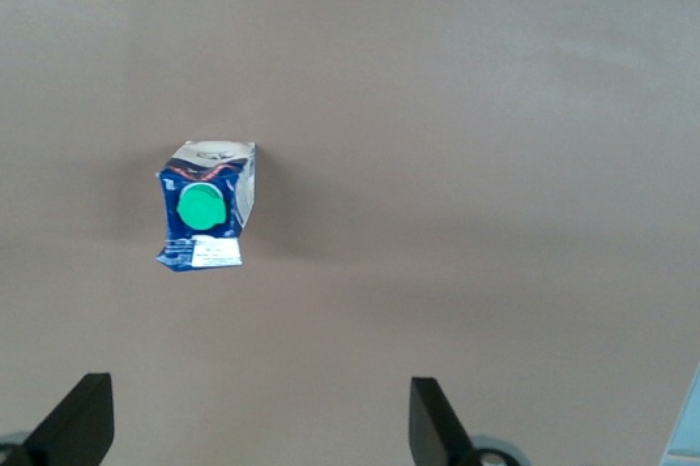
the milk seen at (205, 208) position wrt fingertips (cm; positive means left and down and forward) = (5.0, -3.8, 18.0)
